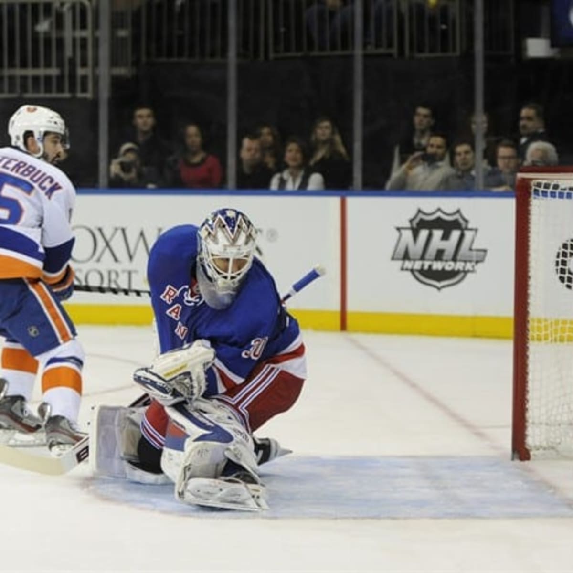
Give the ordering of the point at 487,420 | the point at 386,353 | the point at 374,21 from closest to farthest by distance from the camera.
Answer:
the point at 487,420, the point at 386,353, the point at 374,21

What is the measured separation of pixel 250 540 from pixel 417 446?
9.12 ft

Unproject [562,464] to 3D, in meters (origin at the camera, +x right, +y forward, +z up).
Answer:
(0.74, 9.33, -0.48)

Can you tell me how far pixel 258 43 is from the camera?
700 inches

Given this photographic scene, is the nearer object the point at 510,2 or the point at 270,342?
the point at 270,342

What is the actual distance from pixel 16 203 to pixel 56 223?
0.13 m

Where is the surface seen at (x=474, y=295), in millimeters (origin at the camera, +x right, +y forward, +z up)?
(860, 16000, -43)

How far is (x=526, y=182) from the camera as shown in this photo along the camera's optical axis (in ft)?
31.4

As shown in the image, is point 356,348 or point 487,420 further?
point 356,348

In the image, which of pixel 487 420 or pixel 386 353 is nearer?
pixel 487 420

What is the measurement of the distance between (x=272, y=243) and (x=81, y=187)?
5.46ft

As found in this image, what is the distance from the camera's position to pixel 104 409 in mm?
8578

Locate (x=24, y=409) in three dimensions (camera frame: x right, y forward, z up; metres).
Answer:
(-0.74, 9.94, -0.35)

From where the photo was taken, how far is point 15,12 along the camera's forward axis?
59.9ft

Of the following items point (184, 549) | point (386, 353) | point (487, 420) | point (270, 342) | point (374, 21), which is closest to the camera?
point (184, 549)

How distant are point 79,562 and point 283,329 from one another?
194 centimetres

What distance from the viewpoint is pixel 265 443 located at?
29.1ft

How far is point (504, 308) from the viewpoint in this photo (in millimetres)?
15898

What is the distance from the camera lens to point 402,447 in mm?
9914

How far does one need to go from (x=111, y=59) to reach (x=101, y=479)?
9419 mm

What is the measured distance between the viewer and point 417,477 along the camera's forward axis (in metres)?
8.85

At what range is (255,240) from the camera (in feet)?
26.3

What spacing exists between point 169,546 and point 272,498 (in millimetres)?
1151
